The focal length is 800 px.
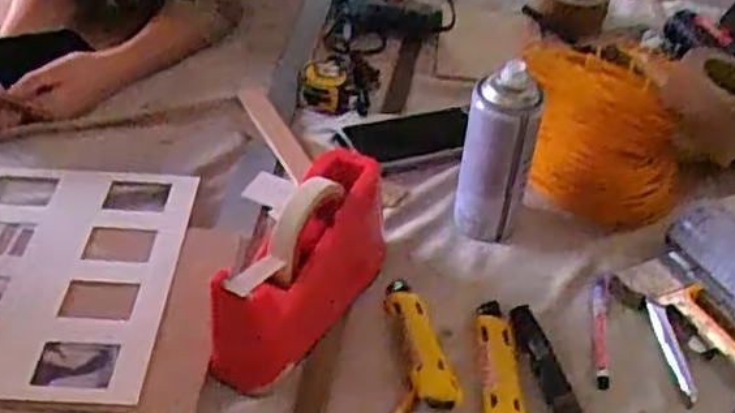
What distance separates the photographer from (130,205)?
82.6 cm

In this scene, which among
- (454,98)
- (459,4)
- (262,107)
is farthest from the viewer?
(459,4)

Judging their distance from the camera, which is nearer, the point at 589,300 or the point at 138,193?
the point at 589,300

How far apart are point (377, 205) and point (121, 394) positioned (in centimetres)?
27.0

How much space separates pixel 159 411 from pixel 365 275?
0.714ft

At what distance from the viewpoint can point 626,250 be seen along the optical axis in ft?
2.55

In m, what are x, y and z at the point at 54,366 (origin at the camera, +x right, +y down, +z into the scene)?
(-0.249, 0.128, 0.647)

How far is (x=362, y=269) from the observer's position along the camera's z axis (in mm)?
732

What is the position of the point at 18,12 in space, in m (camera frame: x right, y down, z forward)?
(-0.462, -0.258, 1.076)

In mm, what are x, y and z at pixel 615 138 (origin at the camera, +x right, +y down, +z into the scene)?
(248, -68, 796)

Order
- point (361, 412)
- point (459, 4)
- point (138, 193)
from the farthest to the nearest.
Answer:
point (459, 4) → point (138, 193) → point (361, 412)

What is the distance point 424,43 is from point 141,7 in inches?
14.83

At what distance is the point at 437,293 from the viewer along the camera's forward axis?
73.1 centimetres

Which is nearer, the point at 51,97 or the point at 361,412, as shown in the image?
the point at 361,412

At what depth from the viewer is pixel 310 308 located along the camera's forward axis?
2.223 ft

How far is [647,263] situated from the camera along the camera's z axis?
76.2cm

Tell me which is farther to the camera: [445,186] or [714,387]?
[445,186]

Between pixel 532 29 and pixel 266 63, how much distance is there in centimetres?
36.8

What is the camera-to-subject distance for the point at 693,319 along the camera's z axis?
718mm

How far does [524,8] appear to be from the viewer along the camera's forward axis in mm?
1121

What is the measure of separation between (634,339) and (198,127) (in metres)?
0.51

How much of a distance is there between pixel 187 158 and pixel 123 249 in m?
0.15

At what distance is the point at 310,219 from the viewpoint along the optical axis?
663 mm
